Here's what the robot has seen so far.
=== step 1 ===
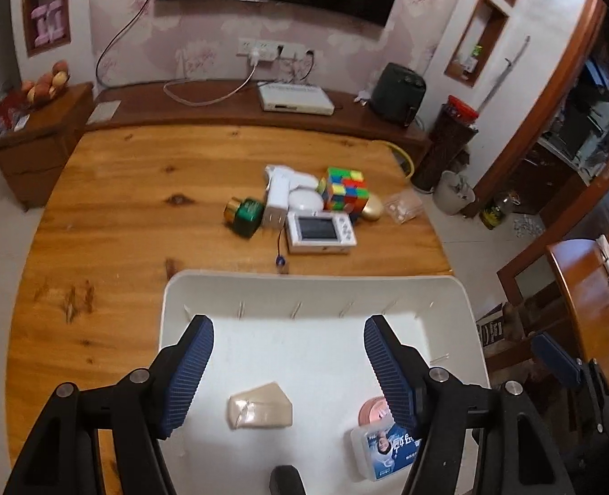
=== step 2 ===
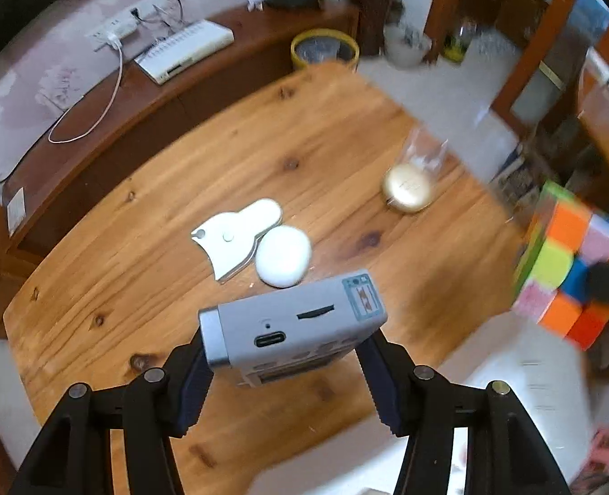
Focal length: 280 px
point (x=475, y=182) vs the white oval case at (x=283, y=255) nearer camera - the white oval case at (x=283, y=255)
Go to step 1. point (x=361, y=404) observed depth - 26.3 centimeters
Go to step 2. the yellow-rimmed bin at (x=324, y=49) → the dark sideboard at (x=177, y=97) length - 57.2 centimeters
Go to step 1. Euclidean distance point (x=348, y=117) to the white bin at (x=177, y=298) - 122.3 centimeters
